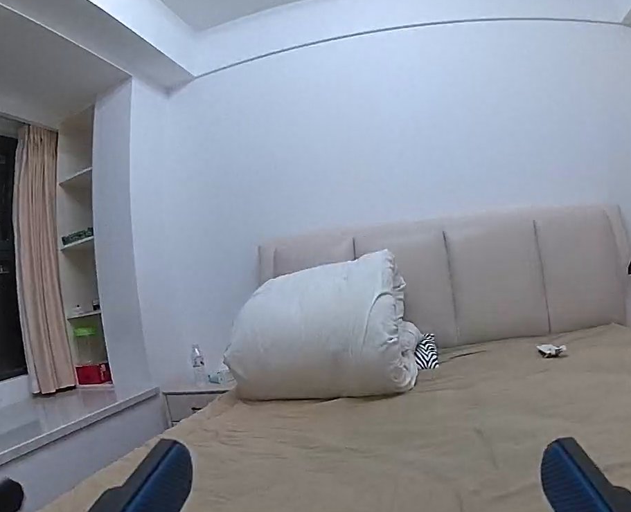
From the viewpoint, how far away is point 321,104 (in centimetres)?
222.1

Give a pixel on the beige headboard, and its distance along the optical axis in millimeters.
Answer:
(503, 268), 1820 millimeters

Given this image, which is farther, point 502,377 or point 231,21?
point 231,21

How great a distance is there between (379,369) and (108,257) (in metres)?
1.588

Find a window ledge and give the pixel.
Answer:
(39, 434)

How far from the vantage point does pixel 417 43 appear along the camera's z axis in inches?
83.79

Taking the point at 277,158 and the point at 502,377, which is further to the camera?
the point at 277,158

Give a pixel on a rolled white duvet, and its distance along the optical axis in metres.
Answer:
(323, 337), 1.338 metres

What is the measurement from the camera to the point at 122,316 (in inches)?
81.17

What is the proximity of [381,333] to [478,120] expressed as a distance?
1373 millimetres

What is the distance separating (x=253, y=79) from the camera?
7.605ft

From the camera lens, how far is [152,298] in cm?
214.6

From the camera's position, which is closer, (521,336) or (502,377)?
(502,377)

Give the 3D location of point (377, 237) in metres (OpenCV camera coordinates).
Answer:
(0.293, -0.090, 2.029)

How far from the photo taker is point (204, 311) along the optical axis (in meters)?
2.308

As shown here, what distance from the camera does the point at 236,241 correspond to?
2292 millimetres

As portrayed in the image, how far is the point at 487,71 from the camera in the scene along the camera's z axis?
2.041 metres

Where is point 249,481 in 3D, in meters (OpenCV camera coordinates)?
(-0.145, 0.452, 0.771)

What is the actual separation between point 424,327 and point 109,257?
1648mm

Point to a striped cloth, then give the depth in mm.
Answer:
(427,354), 1624 mm

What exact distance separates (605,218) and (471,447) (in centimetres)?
162.4
